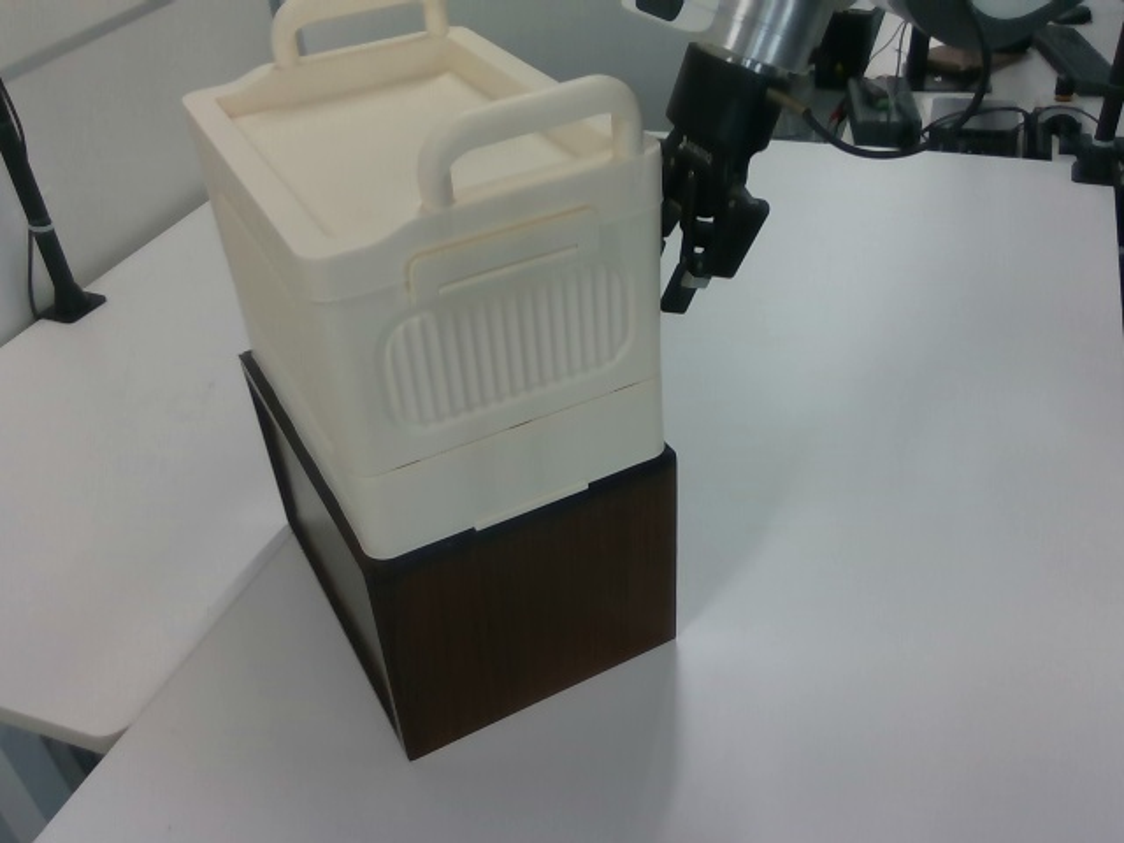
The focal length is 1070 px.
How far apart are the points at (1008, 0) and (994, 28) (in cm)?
1.8
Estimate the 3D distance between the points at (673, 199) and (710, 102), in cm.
8.2
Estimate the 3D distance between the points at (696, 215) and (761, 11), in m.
0.14
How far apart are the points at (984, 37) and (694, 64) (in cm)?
17.9
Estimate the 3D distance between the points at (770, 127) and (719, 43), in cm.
6.8
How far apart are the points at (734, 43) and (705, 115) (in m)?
0.05
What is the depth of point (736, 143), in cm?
70.3
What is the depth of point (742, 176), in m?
0.72
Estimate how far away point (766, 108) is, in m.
0.70
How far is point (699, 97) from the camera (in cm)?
69.8
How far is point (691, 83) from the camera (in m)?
0.70
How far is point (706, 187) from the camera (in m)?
0.72
